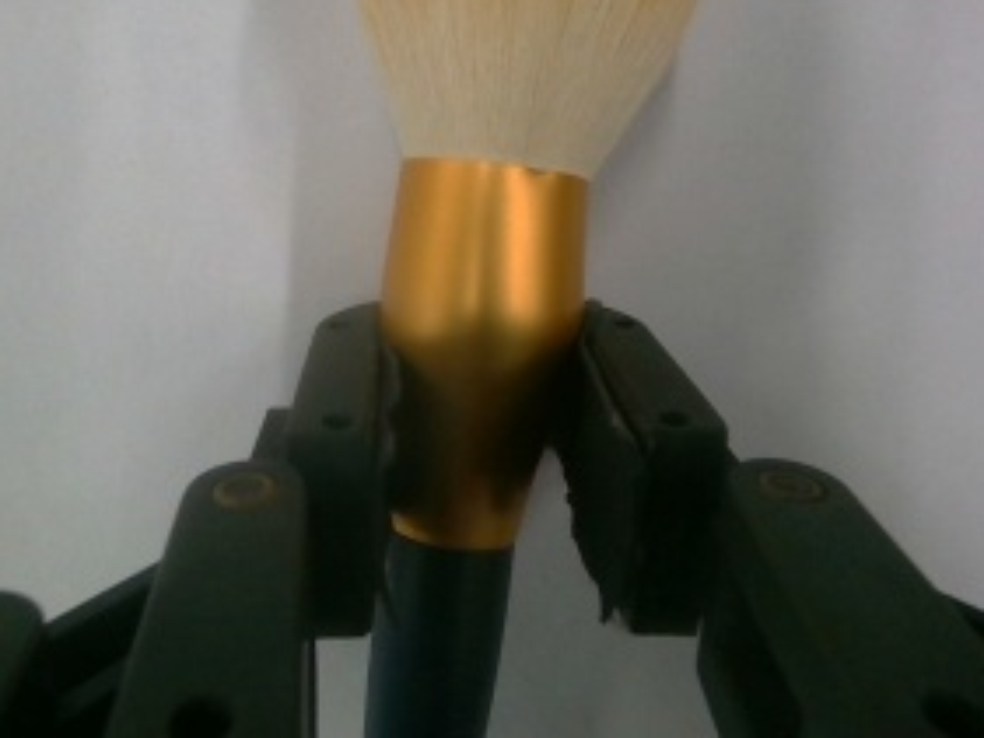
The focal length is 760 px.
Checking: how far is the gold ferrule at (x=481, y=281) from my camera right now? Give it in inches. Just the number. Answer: 3.0
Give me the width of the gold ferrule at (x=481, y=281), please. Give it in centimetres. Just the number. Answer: 1.8
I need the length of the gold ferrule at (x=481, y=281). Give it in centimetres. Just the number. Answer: 4.1
